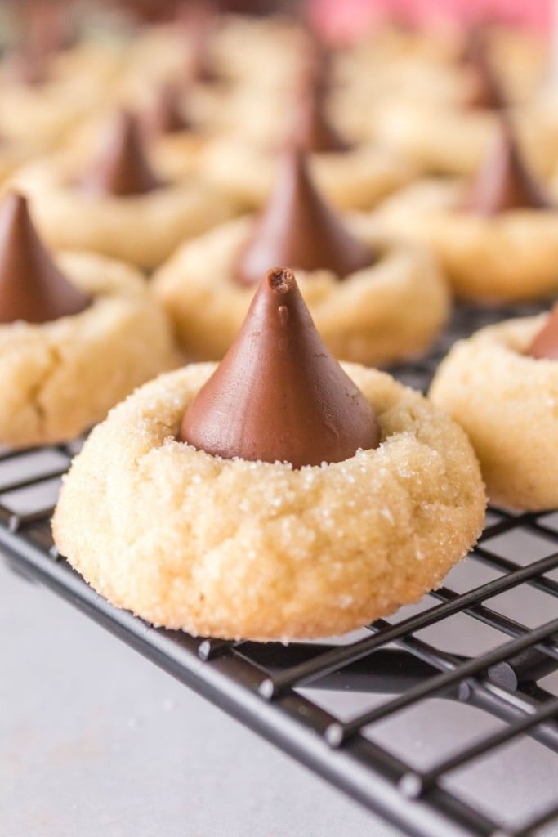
> Report the depth value at the peanut butter blossom cookie seen at (271, 490). Round it.
About 17 cm from the camera.
> Report the depth value at pixel (309, 631). Round it.
About 17 cm from the camera.
> Report the depth value at pixel (97, 538). Round it.
About 17 cm from the camera.
> Report the depth value at pixel (487, 349). Round it.
About 21 cm from the camera.
> Report the depth value at pixel (344, 564). Round it.
About 17 cm from the camera.
> How much distance lies between pixel (97, 538) and the peanut butter blossom cookie seen at (271, 490), point to point? Round it.
About 2 cm.
